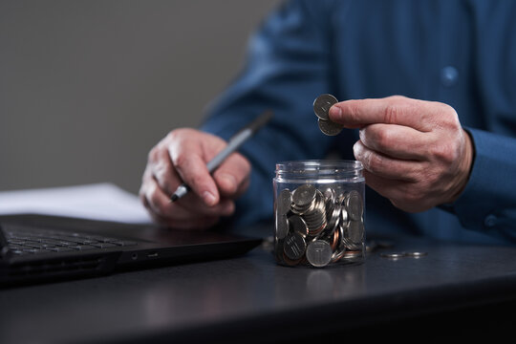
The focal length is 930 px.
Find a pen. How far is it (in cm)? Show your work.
Pixel: (228, 149)
Edges: (170, 201), (270, 111)
Size in pixels = sqrt((270 - 170)^2 + (201 - 111)^2) = 135 px
Physical size: about 13.8 cm
Depth = focal length * physical size / size in pixels = 930 * 13.8 / 135 = 95.1 cm
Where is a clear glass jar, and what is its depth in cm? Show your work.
Pixel: (319, 213)
Edges: (317, 267), (321, 161)
Size in pixels = sqrt((321 - 317)^2 + (267 - 161)^2) = 106 px
Physical size: about 8.2 cm
Depth = focal length * physical size / size in pixels = 930 * 8.2 / 106 = 71.9 cm
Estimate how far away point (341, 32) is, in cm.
124.2
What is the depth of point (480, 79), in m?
1.056
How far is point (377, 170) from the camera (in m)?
0.744
